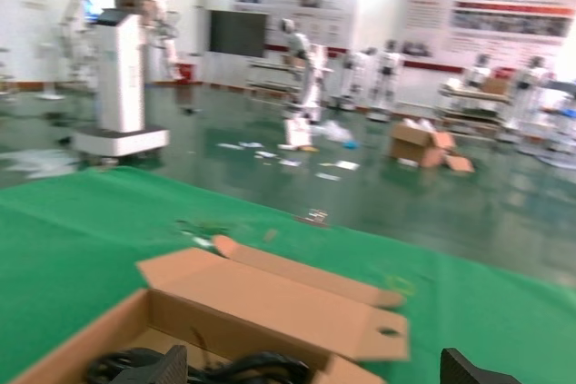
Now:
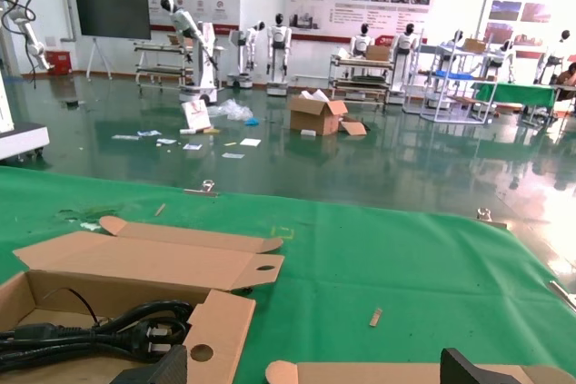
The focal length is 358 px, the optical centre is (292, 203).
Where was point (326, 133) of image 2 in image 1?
[426, 165]
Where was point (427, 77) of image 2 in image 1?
[549, 116]
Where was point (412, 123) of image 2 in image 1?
[525, 165]
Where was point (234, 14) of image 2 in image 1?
[347, 38]
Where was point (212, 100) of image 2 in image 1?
[313, 119]
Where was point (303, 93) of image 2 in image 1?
[408, 122]
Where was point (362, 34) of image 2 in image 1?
[479, 64]
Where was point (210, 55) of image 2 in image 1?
[317, 76]
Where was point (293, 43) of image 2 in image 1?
[402, 69]
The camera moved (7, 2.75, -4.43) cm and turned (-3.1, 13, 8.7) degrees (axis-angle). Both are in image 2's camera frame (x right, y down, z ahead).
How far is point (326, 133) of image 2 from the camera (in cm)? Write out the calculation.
Same point in image 1: (426, 165)
Lens distortion: small
Corrected for the turn = (426, 165) rotated by (3.1, -13, -8.7) degrees = (332, 135)
Parallax in x = 332 − 326 = 6 px, too small to triangulate
Estimated depth ≈ 417.5 cm
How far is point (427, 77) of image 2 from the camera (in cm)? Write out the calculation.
Same point in image 1: (549, 116)
Lens distortion: small
Corrected for the turn = (549, 116) rotated by (3.1, -13, -8.7) degrees = (430, 78)
Parallax in x = 430 − 427 = 3 px, too small to triangulate
Estimated depth ≈ 542.5 cm
